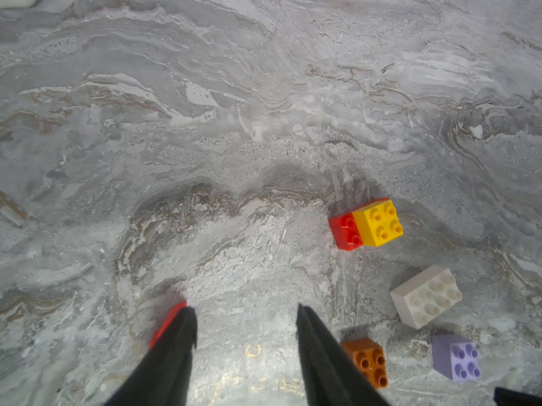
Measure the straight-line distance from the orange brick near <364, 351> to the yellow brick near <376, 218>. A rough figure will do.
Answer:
I'd say 11 centimetres.
